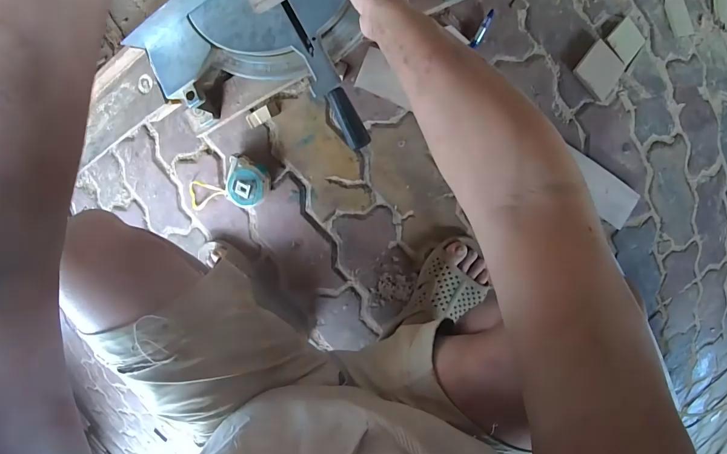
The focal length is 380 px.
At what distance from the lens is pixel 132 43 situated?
0.410 m

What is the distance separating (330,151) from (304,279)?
0.234m

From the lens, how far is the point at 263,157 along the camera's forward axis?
23.49 inches

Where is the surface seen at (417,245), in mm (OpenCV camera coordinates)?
(91, 31, 624)

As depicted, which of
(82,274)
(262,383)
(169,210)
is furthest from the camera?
(169,210)

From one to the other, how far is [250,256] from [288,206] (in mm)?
124

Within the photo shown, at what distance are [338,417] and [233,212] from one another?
0.463m

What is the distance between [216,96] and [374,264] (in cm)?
38.6

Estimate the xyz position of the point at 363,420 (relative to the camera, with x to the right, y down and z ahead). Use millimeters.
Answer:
(4, 143, 250)

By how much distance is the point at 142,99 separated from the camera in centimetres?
48.2

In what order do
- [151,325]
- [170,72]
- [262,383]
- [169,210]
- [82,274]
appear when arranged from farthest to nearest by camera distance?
[169,210] → [170,72] → [262,383] → [151,325] → [82,274]

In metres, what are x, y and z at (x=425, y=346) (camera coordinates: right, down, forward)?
(0.065, 0.121, 0.362)

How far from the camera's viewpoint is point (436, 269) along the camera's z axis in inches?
23.32

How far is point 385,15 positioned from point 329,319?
1.742 feet

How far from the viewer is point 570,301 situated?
0.597 feet

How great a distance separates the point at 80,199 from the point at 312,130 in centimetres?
60.0

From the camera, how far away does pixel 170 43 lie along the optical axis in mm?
448

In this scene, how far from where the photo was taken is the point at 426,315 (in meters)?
0.565

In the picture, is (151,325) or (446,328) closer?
(151,325)

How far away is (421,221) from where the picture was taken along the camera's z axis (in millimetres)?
607

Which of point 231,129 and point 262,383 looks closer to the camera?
point 262,383

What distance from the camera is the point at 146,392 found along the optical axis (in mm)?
322

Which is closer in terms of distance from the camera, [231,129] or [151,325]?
[151,325]
